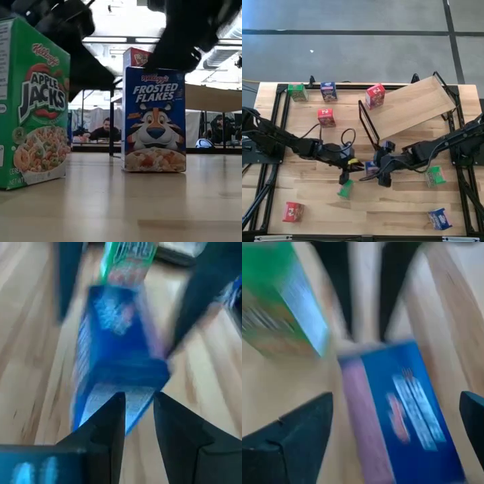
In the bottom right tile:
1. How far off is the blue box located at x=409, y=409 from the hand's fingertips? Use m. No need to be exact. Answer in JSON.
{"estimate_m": 0.01}
